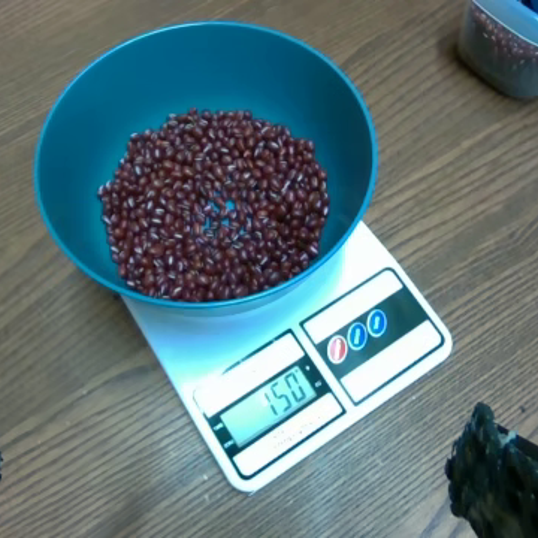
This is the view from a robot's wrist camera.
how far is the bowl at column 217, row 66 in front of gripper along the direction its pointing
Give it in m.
0.241 meters
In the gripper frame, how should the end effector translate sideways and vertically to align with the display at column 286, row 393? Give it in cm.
right 3.0 centimeters, then down 10.9 centimeters
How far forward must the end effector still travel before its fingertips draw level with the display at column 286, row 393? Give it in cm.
14.3 centimeters
